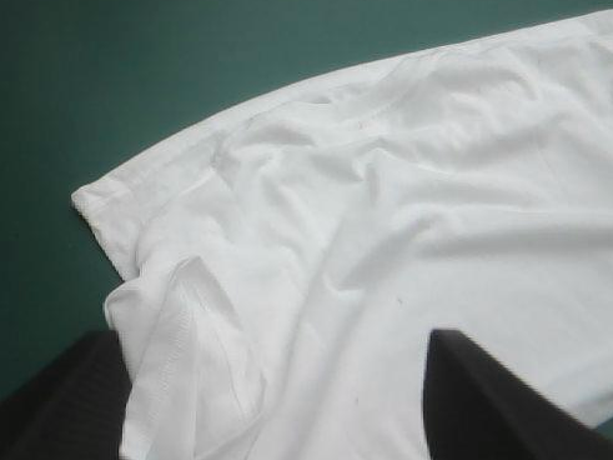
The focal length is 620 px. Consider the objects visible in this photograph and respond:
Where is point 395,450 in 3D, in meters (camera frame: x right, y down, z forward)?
(0.056, 0.139, 0.401)

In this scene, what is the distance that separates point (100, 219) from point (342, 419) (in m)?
0.22

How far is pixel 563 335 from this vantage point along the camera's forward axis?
44.8 cm

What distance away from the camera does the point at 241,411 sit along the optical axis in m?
0.39

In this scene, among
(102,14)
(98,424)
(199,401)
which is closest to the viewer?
(98,424)

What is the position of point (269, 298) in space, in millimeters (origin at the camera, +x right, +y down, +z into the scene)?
(-26, 47, 430)

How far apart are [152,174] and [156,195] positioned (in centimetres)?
2.0

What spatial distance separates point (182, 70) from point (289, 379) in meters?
0.27

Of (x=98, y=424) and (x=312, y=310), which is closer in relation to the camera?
(x=98, y=424)

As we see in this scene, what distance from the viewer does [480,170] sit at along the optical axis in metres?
0.49

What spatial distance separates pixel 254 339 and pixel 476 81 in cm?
29.0

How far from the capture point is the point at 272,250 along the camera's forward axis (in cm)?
44.6

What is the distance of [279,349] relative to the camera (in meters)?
0.41

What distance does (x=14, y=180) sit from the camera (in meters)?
0.45

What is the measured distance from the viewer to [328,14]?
1.813 feet

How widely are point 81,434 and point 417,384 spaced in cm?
35.0

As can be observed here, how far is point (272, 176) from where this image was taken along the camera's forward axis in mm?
470

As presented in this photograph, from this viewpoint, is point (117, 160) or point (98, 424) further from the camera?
point (117, 160)

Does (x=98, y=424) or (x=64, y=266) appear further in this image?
(x=64, y=266)

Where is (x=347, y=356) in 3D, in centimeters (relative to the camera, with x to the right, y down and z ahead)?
(2.7, 8.5, 42.0)

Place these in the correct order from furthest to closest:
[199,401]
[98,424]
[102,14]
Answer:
[102,14] → [199,401] → [98,424]

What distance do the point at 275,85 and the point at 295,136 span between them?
0.06 metres

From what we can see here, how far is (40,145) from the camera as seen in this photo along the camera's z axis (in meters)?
0.47
